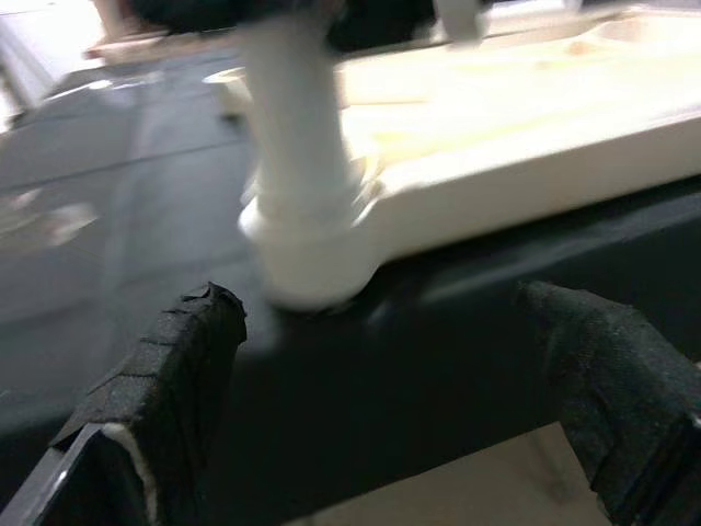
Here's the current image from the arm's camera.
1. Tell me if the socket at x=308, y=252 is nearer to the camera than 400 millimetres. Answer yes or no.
yes
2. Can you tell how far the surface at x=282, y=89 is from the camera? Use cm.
14.5 centimetres
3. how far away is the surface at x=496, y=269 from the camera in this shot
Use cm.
19.9 centimetres
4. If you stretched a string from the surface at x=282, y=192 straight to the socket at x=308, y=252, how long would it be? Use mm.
25 millimetres
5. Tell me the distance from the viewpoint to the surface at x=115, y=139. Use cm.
43.5 centimetres
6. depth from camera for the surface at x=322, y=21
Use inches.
5.3 inches
